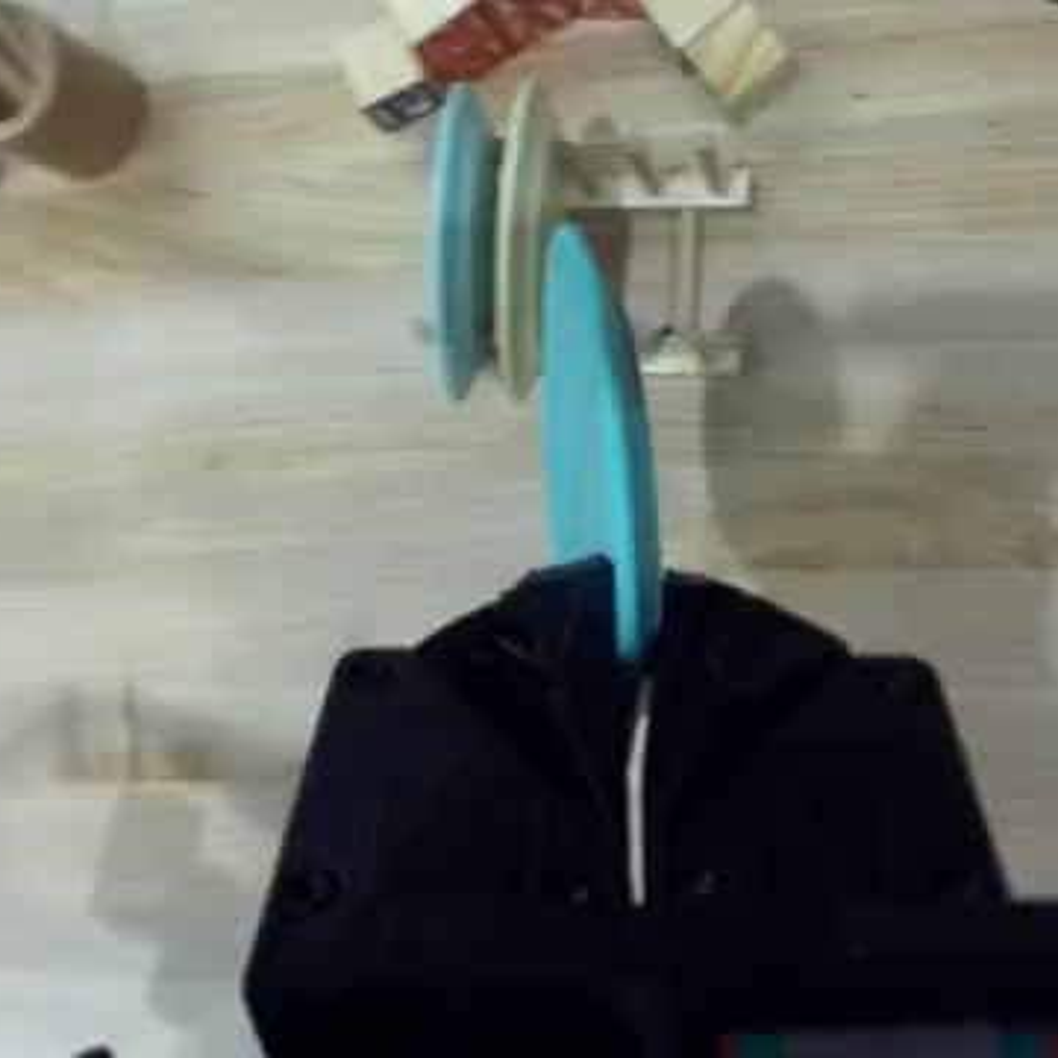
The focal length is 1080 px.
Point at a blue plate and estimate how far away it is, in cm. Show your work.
Pixel: (465, 136)
Endpoints: (457, 398), (466, 86)
Size in pixels = sqrt((466 - 457)^2 + (398 - 86)^2) = 312 px
Real size: about 10.6 cm
Depth = focal length * real size / size in pixels = 1080 * 10.6 / 312 = 36.7 cm
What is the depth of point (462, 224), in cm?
35.3
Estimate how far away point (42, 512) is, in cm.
50.5
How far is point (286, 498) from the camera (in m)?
0.482
